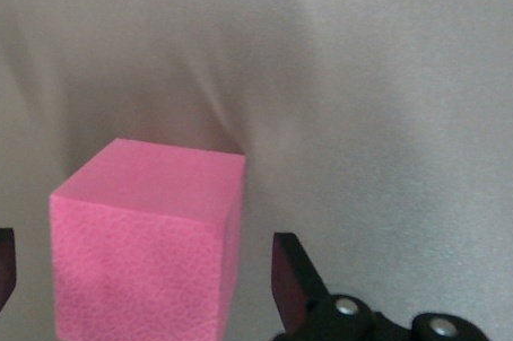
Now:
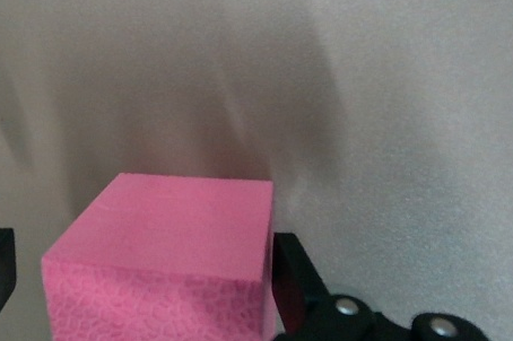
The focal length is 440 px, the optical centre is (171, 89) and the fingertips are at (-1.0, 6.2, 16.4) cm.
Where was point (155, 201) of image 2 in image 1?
[143, 162]
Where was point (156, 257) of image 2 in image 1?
[143, 201]
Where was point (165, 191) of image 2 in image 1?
[154, 155]
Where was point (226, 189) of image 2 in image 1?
[205, 158]
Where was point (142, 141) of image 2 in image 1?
[136, 113]
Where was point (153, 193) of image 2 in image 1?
[143, 156]
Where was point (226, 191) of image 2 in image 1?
[205, 159]
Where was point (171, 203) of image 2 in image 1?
[156, 165]
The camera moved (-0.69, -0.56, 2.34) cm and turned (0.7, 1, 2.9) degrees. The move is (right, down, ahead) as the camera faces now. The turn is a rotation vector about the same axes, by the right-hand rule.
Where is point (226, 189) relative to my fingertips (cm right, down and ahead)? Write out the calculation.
Same point in image 1: (205, 158)
Lens distortion: small
With the camera's turn undone = (205, 158) rotated by (-0.7, -1, -2.9) degrees = (201, 162)
Parallax in y = 162 - 189 = -27 px
Pixels from centre = 162 - 89 = 73 px
Depth = (focal length * move down - pixels from centre * move ahead) / parallax = (440 * (-0.56) - 73 * 2.34) / (-27) = (-246.4 - 170.82) / (-27) = -417.22 / (-27) = 15.5 cm
Right of the camera = (x - centre x) * depth / focal length = (226 - 171) * 15.5 / 440 = 1.9 cm
Down from the camera = (y - centre y) * depth / focal length = (189 - 89) * 15.5 / 440 = 3.5 cm
From the fingertips = (right, down, depth) - fingertips = (1.9, 3.5, 15.5) - (-1.0, 6.2, 16.4) = (2.9, -2.7, -0.9) cm
Would the fingertips close on that exact spot? no
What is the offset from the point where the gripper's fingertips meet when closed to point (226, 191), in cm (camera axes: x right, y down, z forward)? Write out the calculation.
Same point in image 1: (205, 159)
Lens distortion: small
With the camera's turn undone = (205, 159) rotated by (-0.7, -1, -2.9) degrees = (201, 163)
Parallax in y = 163 - 191 = -28 px
Pixels from centre = 163 - 89 = 74 px
Depth = (focal length * move down - pixels from centre * move ahead) / parallax = (440 * (-0.56) - 74 * 2.34) / (-28) = (-246.4 - 173.16) / (-28) = -419.56 / (-28) = 15.0 cm
Right of the camera = (x - centre x) * depth / focal length = (226 - 171) * 15.0 / 440 = 1.9 cm
Down from the camera = (y - centre y) * depth / focal length = (191 - 89) * 15.0 / 440 = 3.5 cm
From the fingertips = (right, down, depth) - fingertips = (1.9, 3.5, 15.0) - (-1.0, 6.2, 16.4) = (2.9, -2.7, -1.4) cm
Would the fingertips close on that exact spot? no
